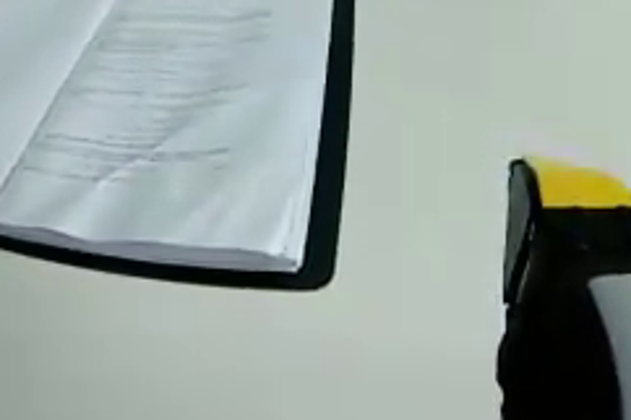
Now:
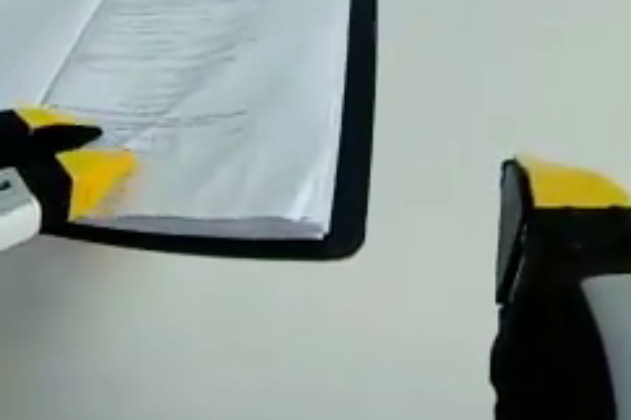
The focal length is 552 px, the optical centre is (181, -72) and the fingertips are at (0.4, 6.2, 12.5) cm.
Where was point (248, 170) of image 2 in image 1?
[230, 205]
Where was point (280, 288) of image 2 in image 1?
[259, 313]
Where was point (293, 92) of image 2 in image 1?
[273, 135]
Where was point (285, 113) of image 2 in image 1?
[265, 154]
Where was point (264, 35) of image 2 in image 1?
[248, 80]
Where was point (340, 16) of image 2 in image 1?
[318, 65]
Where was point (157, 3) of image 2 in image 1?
[145, 43]
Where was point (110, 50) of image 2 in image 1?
[100, 85]
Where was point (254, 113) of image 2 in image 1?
[236, 152]
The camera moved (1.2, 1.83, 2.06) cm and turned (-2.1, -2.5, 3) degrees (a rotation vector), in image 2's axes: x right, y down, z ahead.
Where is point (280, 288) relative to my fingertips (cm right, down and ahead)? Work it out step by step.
Match in image 1: (259, 313)
Lens distortion: too large to triangulate
Depth by eye ~ 18.5 cm
Right of the camera ~ 4.0 cm
Down from the camera ~ 14.4 cm
From the fingertips = (right, down, depth) - fingertips = (4.0, 14.4, 18.5) - (0.4, 6.2, 12.5) = (3.6, 8.2, 6.0) cm
If I closed now, would that point be between the fingertips? no
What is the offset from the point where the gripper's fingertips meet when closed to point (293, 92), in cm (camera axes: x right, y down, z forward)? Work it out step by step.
Match in image 1: (273, 135)
Lens distortion: too large to triangulate
Depth by eye ~ 26.0 cm
Right of the camera ~ 5.5 cm
Down from the camera ~ 8.1 cm
From the fingertips = (right, down, depth) - fingertips = (5.5, 8.1, 26.0) - (0.4, 6.2, 12.5) = (5.1, 1.9, 13.5) cm
If I closed now, would that point be between the fingertips? no
